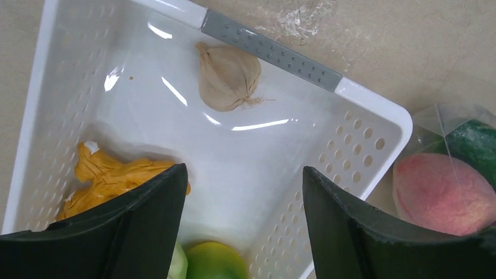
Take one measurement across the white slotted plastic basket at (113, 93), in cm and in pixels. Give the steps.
Actual span ~ 21.1 cm
Edges: (28, 94), (391, 162)
Span in the image = sqrt((391 - 28)**2 + (162 - 94)**2) = 369 px
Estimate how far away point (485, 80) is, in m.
0.27
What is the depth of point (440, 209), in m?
0.21
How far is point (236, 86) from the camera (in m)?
0.20
